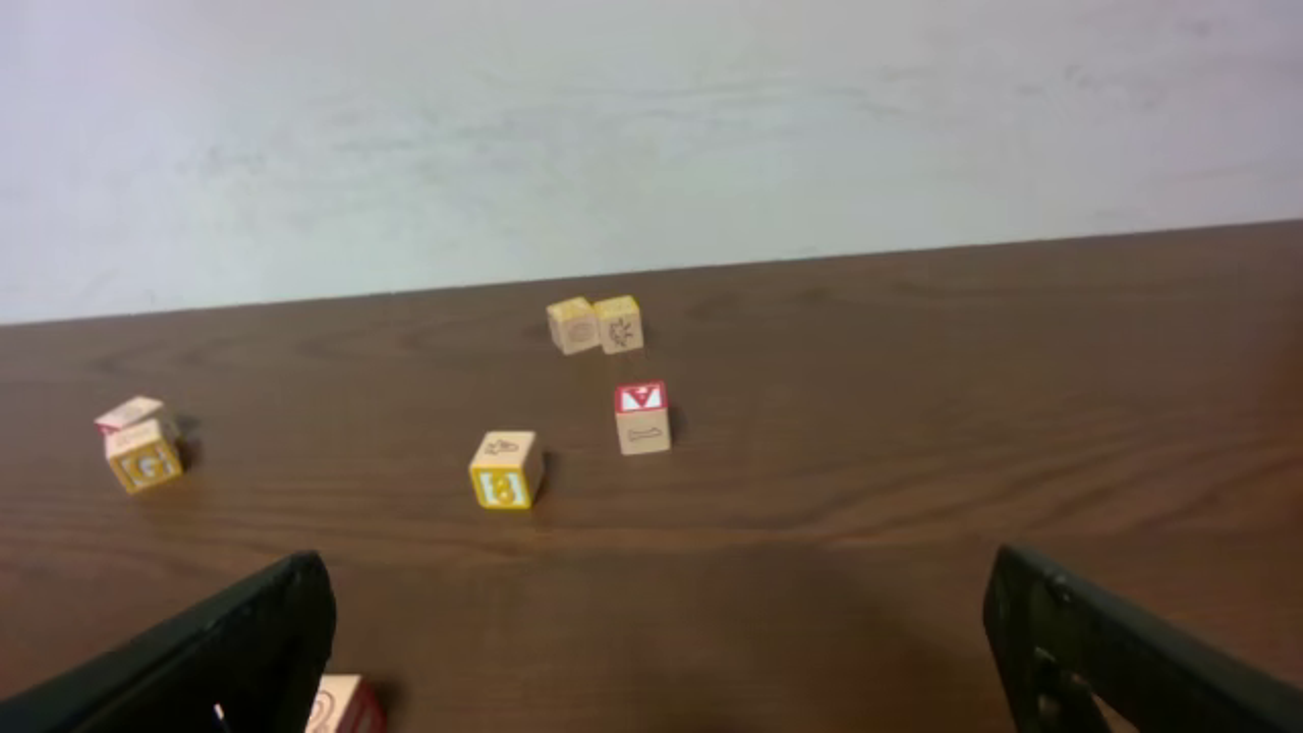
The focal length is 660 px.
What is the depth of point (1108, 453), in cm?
34.7
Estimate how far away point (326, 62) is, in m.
0.534
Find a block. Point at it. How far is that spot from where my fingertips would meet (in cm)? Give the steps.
Where the fingertips would meet: pixel (644, 606), depth ≈ 9.5 cm
Block: pixel (510, 457), depth ≈ 35.2 cm
Forward = object depth - fingertip depth = 35.2 - 9.5 = 25.7 cm
Right of the fingertips ≈ -7.2 cm
Down from the fingertips ≈ 1.5 cm
Distance = √(forward² + right² + down²) = √(25.7² + (-7.2)² + 1.5²) = 26.7 cm
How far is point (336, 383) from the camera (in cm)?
50.2
